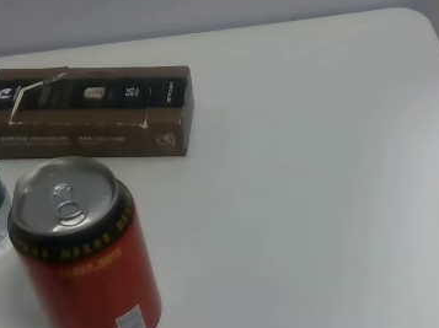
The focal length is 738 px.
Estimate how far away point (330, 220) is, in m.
0.520
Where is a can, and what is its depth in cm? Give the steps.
Position in the image: (86, 257)
Endpoints: (34, 283), (140, 231)
Apparent span = √((140 - 34)² + (283 - 231)²) = 118 px
Actual span ≈ 6.1 cm
Distance = focal length · actual span / apparent span = 738 · 6.1 / 118 = 38.2 cm
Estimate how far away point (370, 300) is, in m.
0.470
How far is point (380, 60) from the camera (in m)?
0.649
